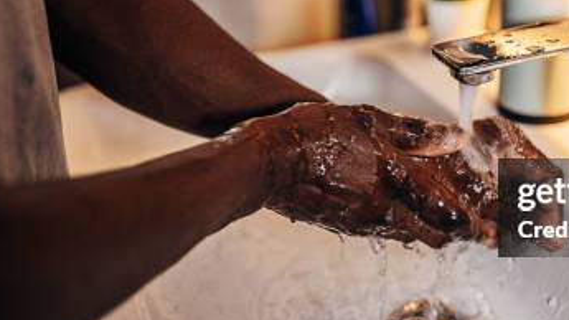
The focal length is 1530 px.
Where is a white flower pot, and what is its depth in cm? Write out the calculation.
Pixel: (457, 17)
Edges: (429, 23), (487, 9)
Size in the image = sqrt((487 - 429)^2 + (23 - 9)^2) = 60 px
Actual size: about 5.3 cm
Distance = focal length * actual size / size in the image = 1530 * 5.3 / 60 = 135.2 cm
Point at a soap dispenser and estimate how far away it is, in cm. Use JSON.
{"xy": [533, 7], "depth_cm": 120.0}
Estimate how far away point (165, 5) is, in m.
1.07
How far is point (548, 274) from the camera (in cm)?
110.6
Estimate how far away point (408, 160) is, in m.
1.00
